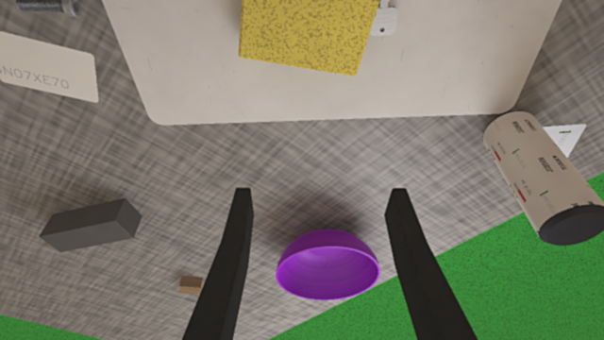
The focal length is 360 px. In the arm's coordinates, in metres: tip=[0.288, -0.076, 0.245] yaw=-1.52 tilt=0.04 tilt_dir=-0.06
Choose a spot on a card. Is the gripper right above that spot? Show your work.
Card: pixel (47, 67)
Where the gripper would land: (307, 4)
Gap right in the image ≈ -0.237 m
Gap up in the image ≈ -0.070 m
Image right, in the arm's axes = (cos(yaw), sin(yaw)) = (cos(-1.52), sin(-1.52)) = (0.051, -0.999)
Image up, in the arm's axes = (-sin(yaw), cos(yaw)) = (0.999, 0.051)
Move = gap right × image right + gap up × image up = -0.237 × (0.051, -0.999) + (-0.070) × (0.999, 0.051) = (-0.082, 0.233) m
New position = tip + move = (0.288, -0.076) + (-0.082, 0.233) = (0.206, 0.157) m
Distance to move = √((-0.082)² + 0.233²) = 0.247 m
Lined up (within 0.02 m)? 0.247 ≥ 0.02, so no
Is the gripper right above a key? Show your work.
Key: pixel (384, 19)
Where the gripper would land: (307, 4)
Gap right in the image ≈ 0.066 m
Gap up in the image ≈ -0.020 m
Image right, in the arm's axes = (cos(yaw), sin(yaw)) = (cos(-1.52), sin(-1.52)) = (0.051, -0.999)
Image up, in the arm's axes = (-sin(yaw), cos(yaw)) = (0.999, 0.051)
Move = gap right × image right + gap up × image up = 0.066 × (0.051, -0.999) + (-0.020) × (0.999, 0.051) = (-0.017, -0.067) m
New position = tip + move = (0.288, -0.076) + (-0.017, -0.067) = (0.271, -0.143) m
Distance to move = √((-0.017)² + (-0.067)²) = 0.069 m
Lined up (within 0.02 m)? 0.069 ≥ 0.02, so no
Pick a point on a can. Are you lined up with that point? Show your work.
Can: pixel (544, 180)
Where the gripper would land: (307, 4)
Gap right in the image ≈ 0.203 m
Gap up in the image ≈ -0.117 m
Image right, in the arm's axes = (cos(yaw), sin(yaw)) = (cos(-1.52), sin(-1.52)) = (0.051, -0.999)
Image up, in the arm's axes = (-sin(yaw), cos(yaw)) = (0.999, 0.051)
Move = gap right × image right + gap up × image up = 0.203 × (0.051, -0.999) + (-0.117) × (0.999, 0.051) = (-0.107, -0.209) m
New position = tip + move = (0.288, -0.076) + (-0.107, -0.209) = (0.181, -0.285) m
Distance to move = √((-0.107)² + (-0.209)²) = 0.235 m
Lined up (within 0.02 m)? 0.235 ≥ 0.02, so no
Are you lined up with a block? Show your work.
Block: pixel (92, 226)
Where the gripper would land: (307, 4)
Gap right in the image ≈ -0.256 m
Gap up in the image ≈ -0.262 m
Image right, in the arm's axes = (cos(yaw), sin(yaw)) = (cos(-1.52), sin(-1.52)) = (0.051, -0.999)
Image up, in the arm's axes = (-sin(yaw), cos(yaw)) = (0.999, 0.051)
Move = gap right × image right + gap up × image up = -0.256 × (0.051, -0.999) + (-0.262) × (0.999, 0.051) = (-0.275, 0.242) m
New position = tip + move = (0.288, -0.076) + (-0.275, 0.242) = (0.013, 0.166) m
Distance to move = √((-0.275)² + 0.242²) = 0.366 m
Lined up (within 0.02 m)? 0.366 ≥ 0.02, so no
